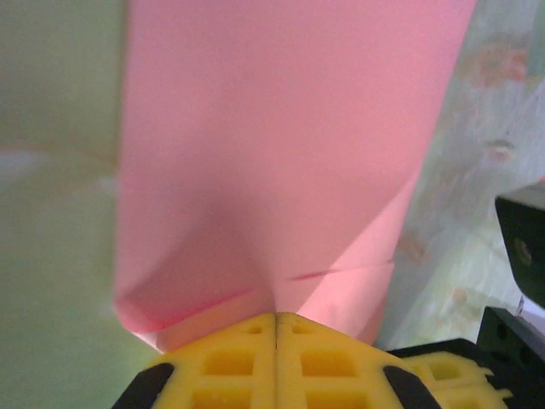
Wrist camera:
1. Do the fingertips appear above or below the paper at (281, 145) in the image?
below
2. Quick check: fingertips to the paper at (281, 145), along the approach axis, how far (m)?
0.007 metres
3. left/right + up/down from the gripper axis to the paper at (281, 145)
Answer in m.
0.001 metres right; 0.046 metres up
